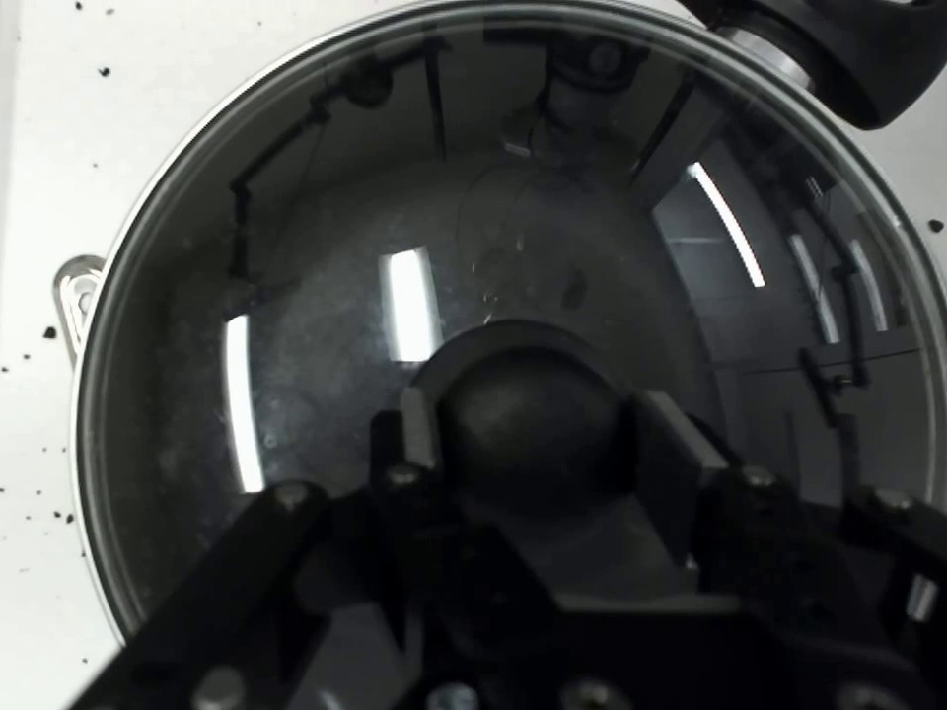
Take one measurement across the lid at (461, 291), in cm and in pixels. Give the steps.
Real size ≈ 23.1 cm
Edge pixels: (87, 347), (910, 226)
Size in the image = √((910 − 87)² + (347 − 226)²) = 832 px
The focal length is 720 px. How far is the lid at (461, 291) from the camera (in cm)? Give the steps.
Depth = focal length × real size ÷ size in the image = 720 × 23.1 ÷ 832 = 20.0 cm
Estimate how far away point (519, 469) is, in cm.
15.6
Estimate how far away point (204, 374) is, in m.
0.216
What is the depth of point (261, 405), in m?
0.212
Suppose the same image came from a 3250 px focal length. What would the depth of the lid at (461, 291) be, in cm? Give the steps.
Depth = focal length × real size ÷ size in the image = 3250 × 23.1 ÷ 832 = 90.2 cm
